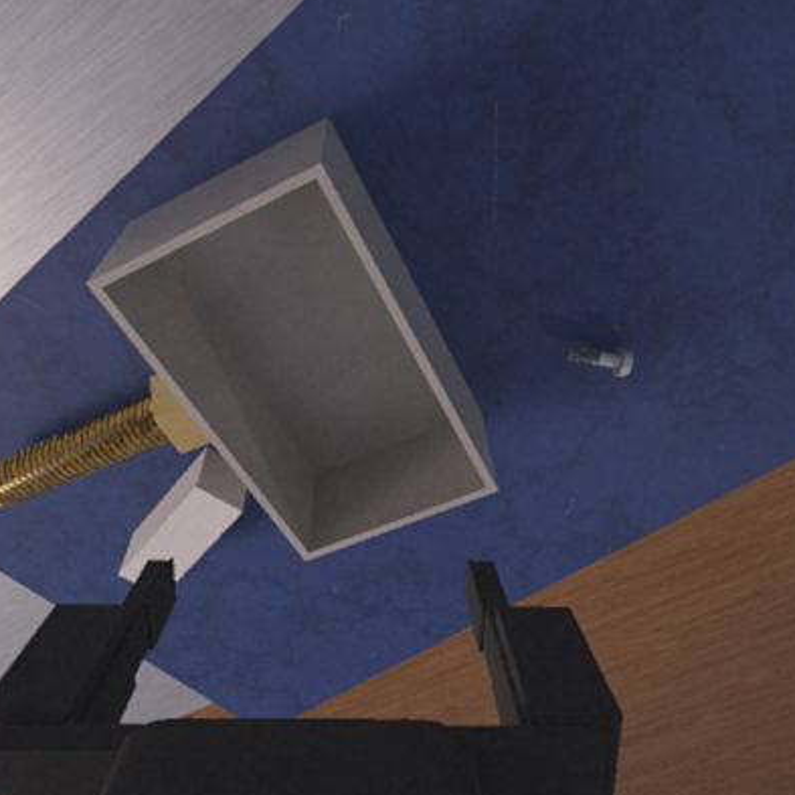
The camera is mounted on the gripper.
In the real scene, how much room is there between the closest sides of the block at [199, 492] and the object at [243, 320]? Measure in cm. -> 2.3
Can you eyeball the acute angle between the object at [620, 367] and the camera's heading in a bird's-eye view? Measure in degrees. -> 74
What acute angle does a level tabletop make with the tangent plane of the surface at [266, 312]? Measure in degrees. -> 0
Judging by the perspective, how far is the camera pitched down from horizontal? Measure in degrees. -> 55
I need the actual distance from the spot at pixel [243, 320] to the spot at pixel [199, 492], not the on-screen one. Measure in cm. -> 7.3
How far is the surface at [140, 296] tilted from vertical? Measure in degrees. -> 0
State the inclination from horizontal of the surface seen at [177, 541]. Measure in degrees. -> 0
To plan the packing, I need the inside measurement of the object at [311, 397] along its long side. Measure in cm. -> 12.7
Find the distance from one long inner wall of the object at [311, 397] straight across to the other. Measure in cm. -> 7.4
